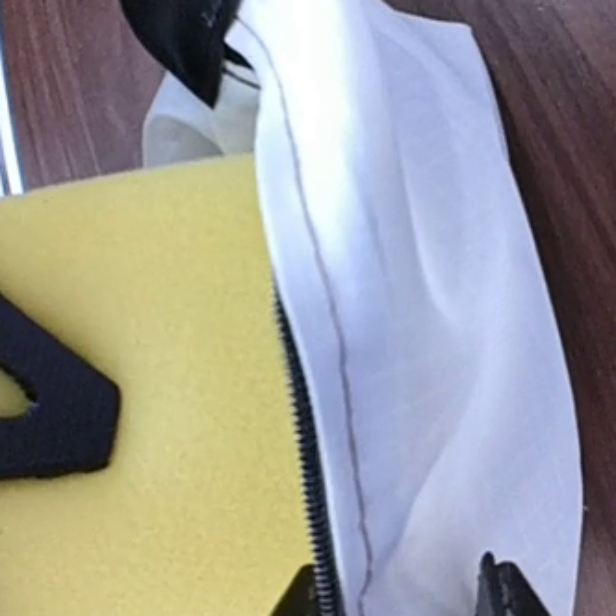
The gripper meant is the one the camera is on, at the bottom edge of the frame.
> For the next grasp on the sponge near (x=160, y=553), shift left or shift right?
left
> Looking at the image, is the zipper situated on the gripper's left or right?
left
